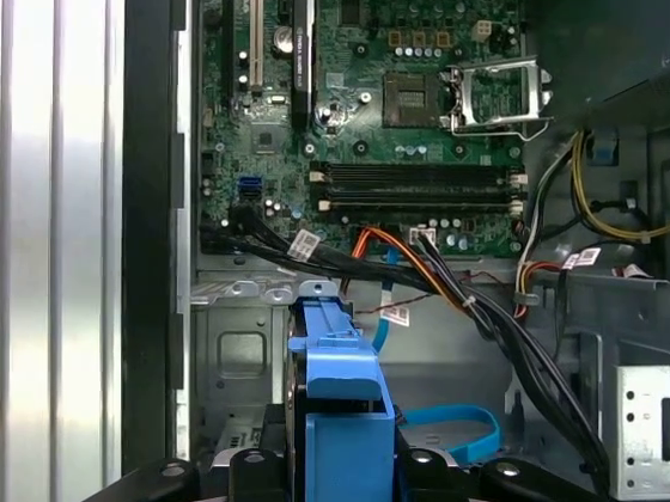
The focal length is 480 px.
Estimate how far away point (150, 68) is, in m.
0.195
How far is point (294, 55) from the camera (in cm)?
28.6
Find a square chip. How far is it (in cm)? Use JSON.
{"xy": [412, 105], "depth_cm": 35.7}
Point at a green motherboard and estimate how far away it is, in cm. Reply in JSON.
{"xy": [395, 17], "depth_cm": 35.9}
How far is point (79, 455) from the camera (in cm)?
35.9
